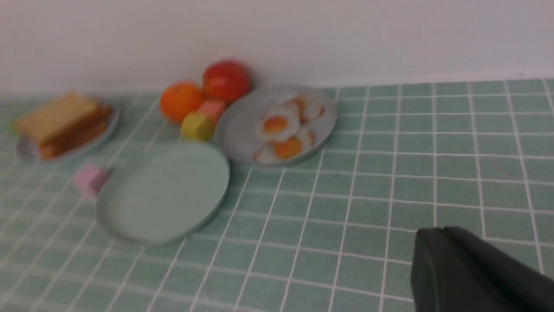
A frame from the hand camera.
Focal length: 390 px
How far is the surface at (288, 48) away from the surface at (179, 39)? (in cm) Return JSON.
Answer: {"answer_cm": 18.7}
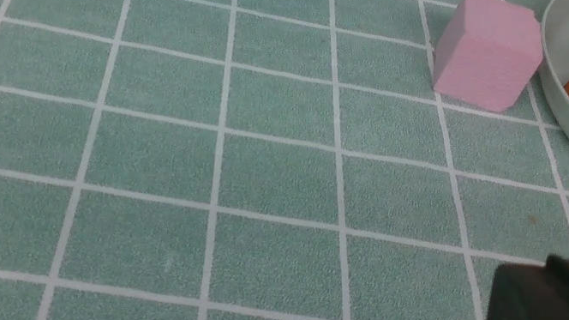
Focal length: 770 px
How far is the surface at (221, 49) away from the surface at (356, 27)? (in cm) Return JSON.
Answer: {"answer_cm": 7.4}
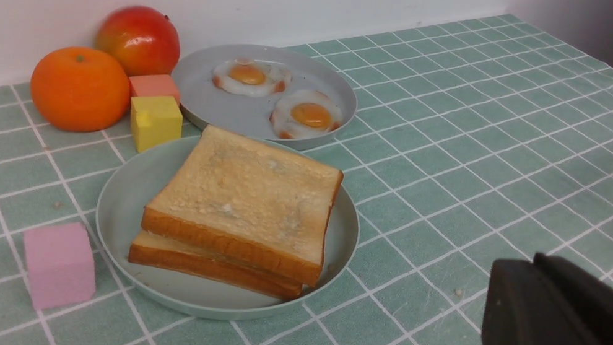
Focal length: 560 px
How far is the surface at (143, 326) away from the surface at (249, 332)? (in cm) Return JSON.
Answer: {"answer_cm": 6.3}
